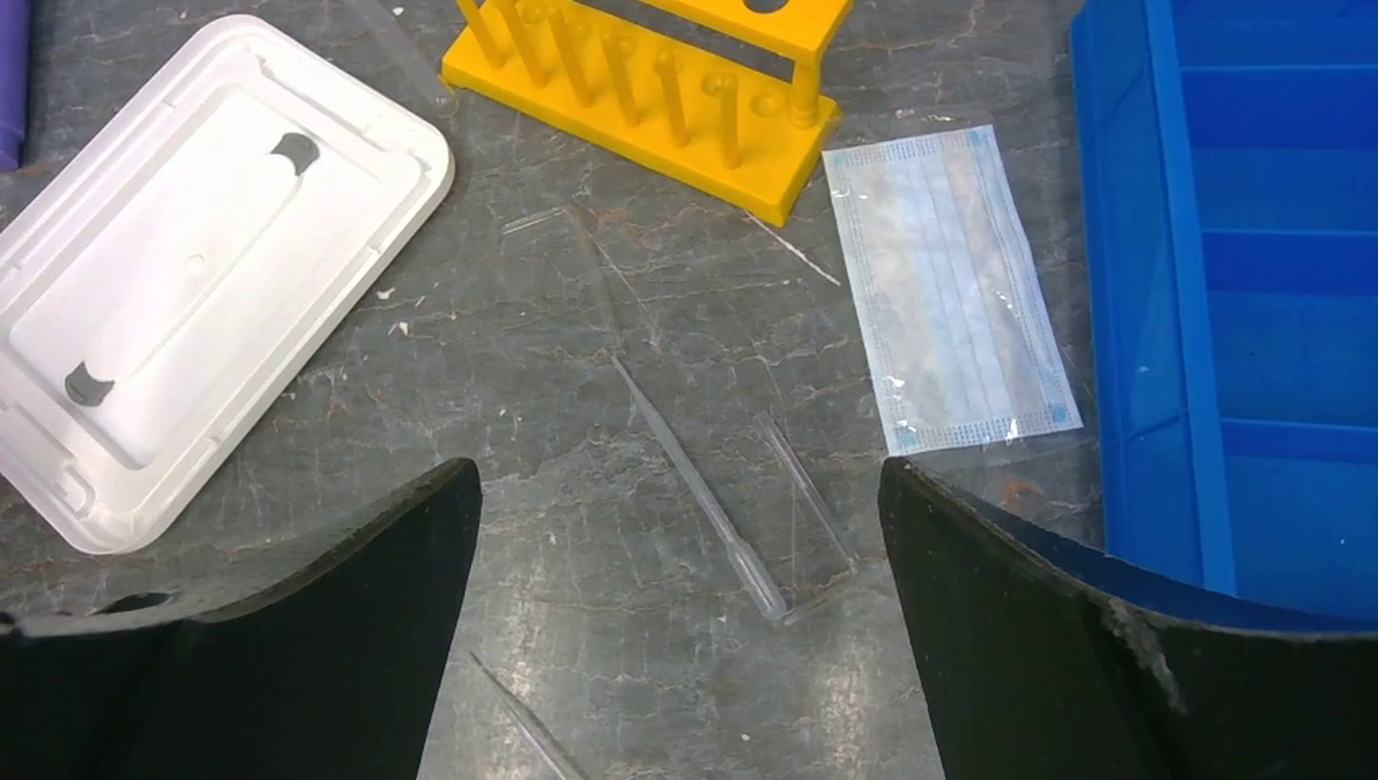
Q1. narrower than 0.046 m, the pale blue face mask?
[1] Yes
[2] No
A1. 2

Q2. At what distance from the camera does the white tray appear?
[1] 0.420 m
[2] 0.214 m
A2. 1

